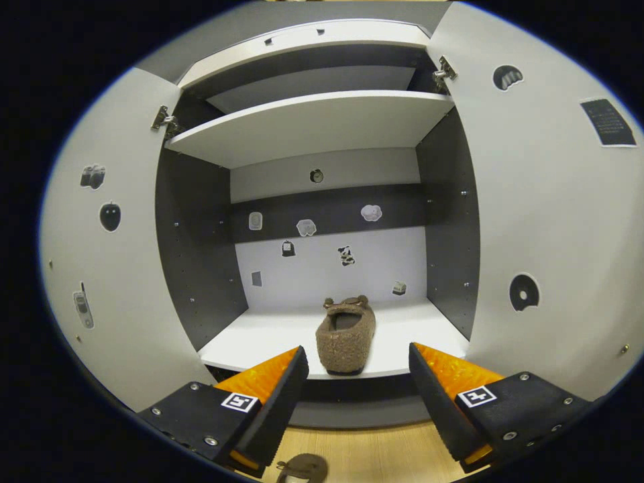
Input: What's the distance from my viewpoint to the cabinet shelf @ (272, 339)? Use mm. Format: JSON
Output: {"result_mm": 406}
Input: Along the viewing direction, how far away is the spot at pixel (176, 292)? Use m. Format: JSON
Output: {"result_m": 0.325}
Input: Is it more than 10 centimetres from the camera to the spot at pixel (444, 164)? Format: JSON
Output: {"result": true}
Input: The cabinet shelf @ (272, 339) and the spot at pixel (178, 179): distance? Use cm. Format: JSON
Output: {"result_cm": 42.1}
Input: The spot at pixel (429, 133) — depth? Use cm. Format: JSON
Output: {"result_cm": 37.0}
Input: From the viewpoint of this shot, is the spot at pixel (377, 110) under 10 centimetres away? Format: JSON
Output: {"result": false}
